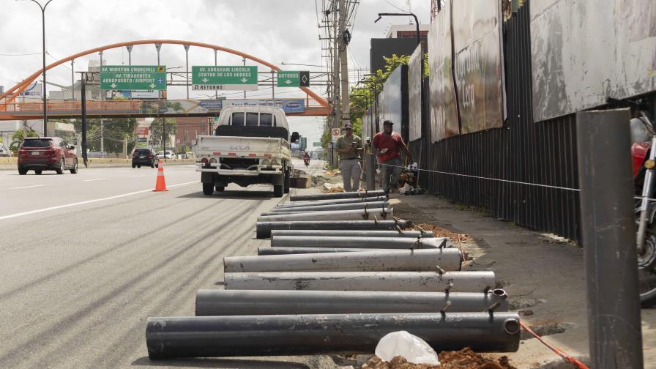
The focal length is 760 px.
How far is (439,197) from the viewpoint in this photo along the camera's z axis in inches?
650

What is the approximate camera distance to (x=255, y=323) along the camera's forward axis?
369 centimetres

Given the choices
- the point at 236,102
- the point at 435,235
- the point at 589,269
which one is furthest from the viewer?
the point at 236,102

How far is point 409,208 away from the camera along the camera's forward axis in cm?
1370

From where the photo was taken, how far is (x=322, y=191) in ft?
72.2

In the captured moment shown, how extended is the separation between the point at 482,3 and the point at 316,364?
27.1ft

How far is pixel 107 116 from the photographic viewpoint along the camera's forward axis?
71.2 meters

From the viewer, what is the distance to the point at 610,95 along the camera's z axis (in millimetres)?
6461

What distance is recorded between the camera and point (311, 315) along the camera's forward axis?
12.4 feet

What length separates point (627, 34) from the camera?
6078 mm

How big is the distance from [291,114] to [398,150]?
199ft

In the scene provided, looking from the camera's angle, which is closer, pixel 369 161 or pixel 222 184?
pixel 369 161

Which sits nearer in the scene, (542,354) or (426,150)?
(542,354)

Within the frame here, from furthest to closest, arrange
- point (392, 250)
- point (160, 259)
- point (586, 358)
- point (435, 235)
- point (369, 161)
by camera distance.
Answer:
point (369, 161), point (435, 235), point (160, 259), point (392, 250), point (586, 358)

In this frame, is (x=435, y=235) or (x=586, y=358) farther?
(x=435, y=235)

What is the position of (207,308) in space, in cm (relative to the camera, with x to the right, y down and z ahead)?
(-66, 68, 421)

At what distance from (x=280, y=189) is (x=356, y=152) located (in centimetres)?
268

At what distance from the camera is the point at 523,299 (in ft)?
17.6

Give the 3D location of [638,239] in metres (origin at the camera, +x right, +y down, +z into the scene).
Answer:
(2.04, 0.36, 5.03)

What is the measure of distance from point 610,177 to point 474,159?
985cm

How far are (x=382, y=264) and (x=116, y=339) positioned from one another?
2109 mm

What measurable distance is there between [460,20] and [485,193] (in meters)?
3.15

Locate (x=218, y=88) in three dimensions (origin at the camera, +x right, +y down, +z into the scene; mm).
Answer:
(-9163, -7999, 63969)
